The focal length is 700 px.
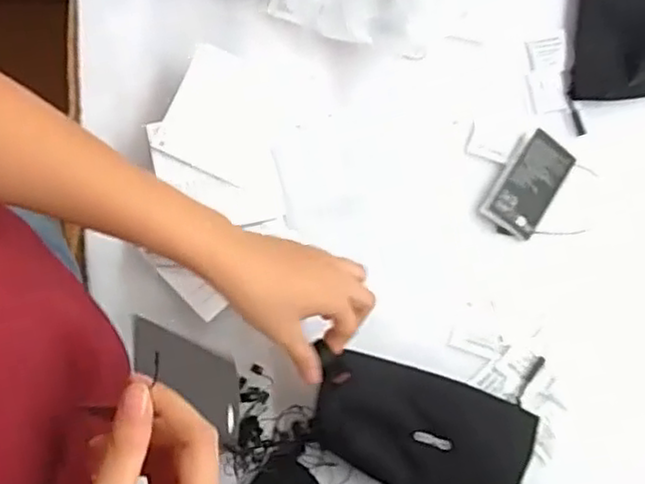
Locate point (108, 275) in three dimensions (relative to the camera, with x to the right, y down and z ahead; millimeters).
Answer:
(-185, 29, 590)

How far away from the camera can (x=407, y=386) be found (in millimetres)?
561

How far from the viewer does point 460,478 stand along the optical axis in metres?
0.568

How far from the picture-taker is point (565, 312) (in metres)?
0.631

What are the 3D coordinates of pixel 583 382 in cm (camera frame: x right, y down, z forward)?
(22.0, 12.1, 61.9)

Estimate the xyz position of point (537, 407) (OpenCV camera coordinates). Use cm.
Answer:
(18.0, 14.1, 61.3)

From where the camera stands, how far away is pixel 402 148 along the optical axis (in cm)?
64.5

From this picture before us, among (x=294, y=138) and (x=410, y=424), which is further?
(x=294, y=138)

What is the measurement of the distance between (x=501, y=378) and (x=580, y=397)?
0.068 metres

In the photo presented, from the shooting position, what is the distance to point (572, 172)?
0.661 m

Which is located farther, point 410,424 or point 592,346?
point 592,346

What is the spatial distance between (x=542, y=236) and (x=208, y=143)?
30.6cm

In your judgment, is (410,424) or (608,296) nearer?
(410,424)

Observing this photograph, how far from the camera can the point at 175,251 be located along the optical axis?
439 mm

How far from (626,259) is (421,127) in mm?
215

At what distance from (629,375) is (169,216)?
1.401ft

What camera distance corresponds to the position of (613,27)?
0.689 m

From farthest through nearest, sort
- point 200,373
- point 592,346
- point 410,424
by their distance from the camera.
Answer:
1. point 592,346
2. point 410,424
3. point 200,373

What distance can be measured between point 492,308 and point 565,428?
116 millimetres

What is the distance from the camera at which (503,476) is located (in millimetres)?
575

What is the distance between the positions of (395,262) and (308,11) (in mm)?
243

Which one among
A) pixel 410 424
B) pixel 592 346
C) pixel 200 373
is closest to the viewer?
pixel 200 373

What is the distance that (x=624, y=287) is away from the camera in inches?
25.38
